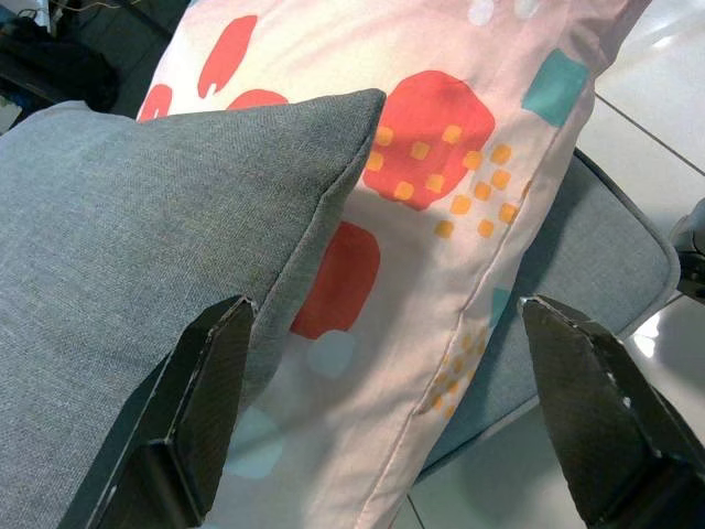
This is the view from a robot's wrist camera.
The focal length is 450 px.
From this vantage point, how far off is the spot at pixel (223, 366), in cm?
It's 9.1 cm away.

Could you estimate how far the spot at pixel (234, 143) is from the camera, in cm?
Approximately 15.6 cm.

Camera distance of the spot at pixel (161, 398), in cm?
7.5 cm, roughly.

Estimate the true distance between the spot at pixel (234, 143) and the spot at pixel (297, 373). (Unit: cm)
I get 12.2 cm.

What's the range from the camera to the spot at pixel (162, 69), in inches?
Estimated at 13.9 in.

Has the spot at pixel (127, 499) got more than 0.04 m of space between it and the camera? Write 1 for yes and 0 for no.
1

